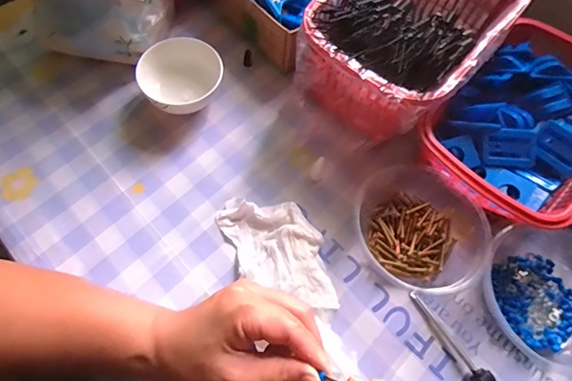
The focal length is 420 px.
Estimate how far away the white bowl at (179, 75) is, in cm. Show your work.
Edges: (134, 75), (223, 75)
Real span ≈ 9.6 cm
Span in pixels = 223 - 134 = 89 px
Depth = focal length · real span / span in pixels = 420 · 9.6 / 89 = 45.3 cm
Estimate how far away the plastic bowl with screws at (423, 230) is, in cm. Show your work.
Edges: (355, 229), (490, 229)
Real span ≈ 12.5 cm
Span in pixels = 490 - 355 = 135 px
Depth = focal length · real span / span in pixels = 420 · 12.5 / 135 = 38.9 cm
